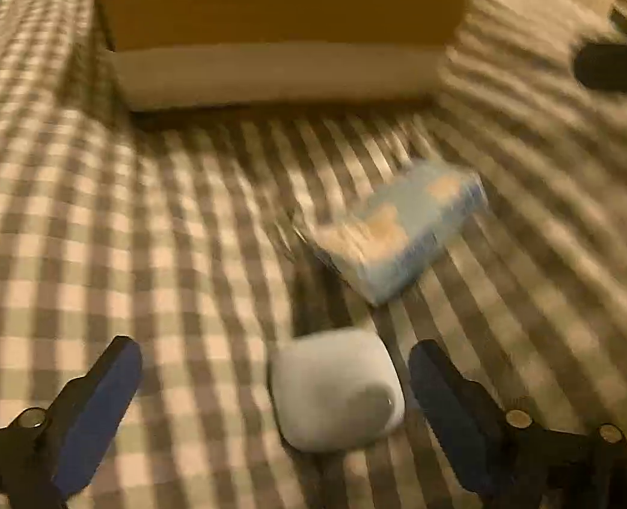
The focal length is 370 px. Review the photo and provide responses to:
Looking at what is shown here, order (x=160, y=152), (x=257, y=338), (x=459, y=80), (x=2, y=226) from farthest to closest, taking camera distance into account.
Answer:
(x=459, y=80), (x=160, y=152), (x=257, y=338), (x=2, y=226)

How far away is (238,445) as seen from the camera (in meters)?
0.10

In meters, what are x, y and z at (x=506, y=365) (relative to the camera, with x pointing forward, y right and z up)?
(0.106, 0.064, -0.036)

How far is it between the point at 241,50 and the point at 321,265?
0.391 ft

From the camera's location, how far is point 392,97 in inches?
8.73

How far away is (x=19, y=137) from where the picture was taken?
0.383 feet

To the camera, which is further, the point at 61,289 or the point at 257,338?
the point at 257,338

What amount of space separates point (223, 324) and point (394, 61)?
0.17 m

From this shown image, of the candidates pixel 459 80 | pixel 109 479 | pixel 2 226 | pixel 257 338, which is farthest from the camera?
pixel 459 80

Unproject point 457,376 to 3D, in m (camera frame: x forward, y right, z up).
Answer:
(0.087, 0.038, -0.031)

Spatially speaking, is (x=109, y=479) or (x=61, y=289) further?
(x=61, y=289)

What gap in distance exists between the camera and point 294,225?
0.602 ft

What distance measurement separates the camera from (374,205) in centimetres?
15.9

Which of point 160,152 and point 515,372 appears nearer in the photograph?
point 515,372

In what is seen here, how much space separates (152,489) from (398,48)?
0.23 meters

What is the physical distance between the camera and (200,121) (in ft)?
0.70

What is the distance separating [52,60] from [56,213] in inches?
5.48

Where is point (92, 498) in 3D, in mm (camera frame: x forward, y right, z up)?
(63, -51, -61)

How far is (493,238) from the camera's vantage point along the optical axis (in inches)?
5.45

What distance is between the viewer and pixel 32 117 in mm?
129

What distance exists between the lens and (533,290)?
0.11m

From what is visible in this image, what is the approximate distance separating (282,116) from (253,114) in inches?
0.76

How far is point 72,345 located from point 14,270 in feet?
0.10
